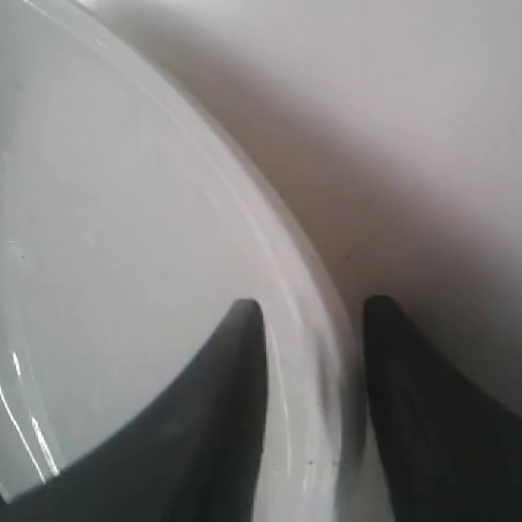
Question: Sideways move to line up with the large white rounded-square plate at pixel x=110, y=258, please.
Answer: Around 66 millimeters left.

Question: what's the forward distance to the large white rounded-square plate at pixel x=110, y=258 from the fingertips along the approach axis
Answer: About 78 millimeters along the axis.

